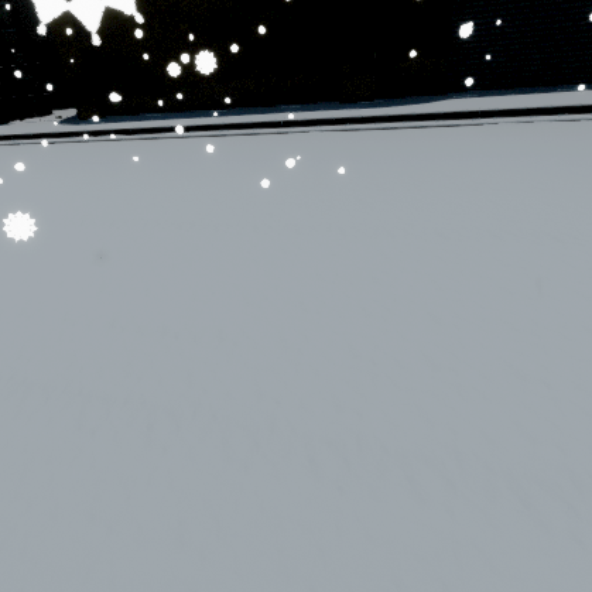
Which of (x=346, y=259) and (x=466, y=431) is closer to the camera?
(x=466, y=431)

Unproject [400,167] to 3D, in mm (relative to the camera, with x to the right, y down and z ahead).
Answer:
(1934, -2388, 8665)

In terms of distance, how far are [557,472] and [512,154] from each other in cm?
737

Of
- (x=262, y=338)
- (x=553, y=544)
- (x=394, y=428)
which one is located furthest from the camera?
(x=262, y=338)

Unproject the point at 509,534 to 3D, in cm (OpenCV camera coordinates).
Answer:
(116, 130, 246)

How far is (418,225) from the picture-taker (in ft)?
20.5

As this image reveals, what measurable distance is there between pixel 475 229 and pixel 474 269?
113 centimetres

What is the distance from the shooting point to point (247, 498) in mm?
2763

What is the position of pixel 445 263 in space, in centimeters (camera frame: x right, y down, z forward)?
(169, -36, 524)

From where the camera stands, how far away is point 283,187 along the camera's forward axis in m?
8.29

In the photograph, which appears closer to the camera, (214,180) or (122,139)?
(214,180)

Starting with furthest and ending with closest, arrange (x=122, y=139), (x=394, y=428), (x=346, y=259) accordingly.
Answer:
(x=122, y=139)
(x=346, y=259)
(x=394, y=428)

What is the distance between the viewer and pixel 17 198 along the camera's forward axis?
9340mm

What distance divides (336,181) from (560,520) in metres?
6.67

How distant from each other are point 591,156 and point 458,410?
23.2 feet

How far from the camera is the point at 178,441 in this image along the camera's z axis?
10.5 feet

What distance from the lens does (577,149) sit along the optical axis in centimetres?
865

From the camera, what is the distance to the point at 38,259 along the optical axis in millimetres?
6395

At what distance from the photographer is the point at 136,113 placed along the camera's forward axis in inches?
663

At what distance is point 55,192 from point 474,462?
9.60 m

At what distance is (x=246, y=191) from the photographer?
8.27m

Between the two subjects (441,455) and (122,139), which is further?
(122,139)

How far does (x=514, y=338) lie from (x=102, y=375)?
3621 millimetres
